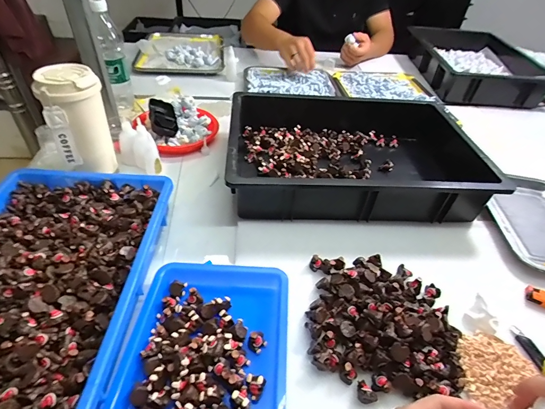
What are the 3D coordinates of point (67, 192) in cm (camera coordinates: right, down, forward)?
(-31.6, -1.9, 50.9)

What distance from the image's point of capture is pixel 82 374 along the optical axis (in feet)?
1.04

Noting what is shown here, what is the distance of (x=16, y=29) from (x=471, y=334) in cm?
180.9

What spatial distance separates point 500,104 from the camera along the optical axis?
3.102ft

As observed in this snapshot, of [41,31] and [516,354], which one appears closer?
[516,354]

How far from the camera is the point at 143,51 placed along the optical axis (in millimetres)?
1010

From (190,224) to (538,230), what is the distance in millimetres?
595

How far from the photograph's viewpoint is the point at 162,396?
12.97 inches

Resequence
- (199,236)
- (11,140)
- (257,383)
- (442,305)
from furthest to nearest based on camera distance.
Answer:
(11,140) > (199,236) > (442,305) > (257,383)

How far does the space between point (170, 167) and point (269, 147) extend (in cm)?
20.1

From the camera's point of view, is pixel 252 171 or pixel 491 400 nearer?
pixel 491 400

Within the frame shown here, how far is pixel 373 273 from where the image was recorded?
0.46 metres

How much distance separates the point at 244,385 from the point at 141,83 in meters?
0.75

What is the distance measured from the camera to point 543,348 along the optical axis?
1.344 ft

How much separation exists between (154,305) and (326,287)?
8.73 inches

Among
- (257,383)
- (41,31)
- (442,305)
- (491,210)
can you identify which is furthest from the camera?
(41,31)

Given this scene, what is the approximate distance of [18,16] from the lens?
132.1 centimetres

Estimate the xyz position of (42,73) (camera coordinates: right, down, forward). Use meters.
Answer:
(-0.333, -0.190, 0.481)

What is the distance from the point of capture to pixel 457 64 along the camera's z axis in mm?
1129

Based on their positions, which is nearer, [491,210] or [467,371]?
[467,371]

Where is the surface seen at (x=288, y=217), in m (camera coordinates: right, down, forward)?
(0.026, 0.021, 0.525)

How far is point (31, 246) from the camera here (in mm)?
431

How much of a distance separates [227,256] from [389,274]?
0.768 feet
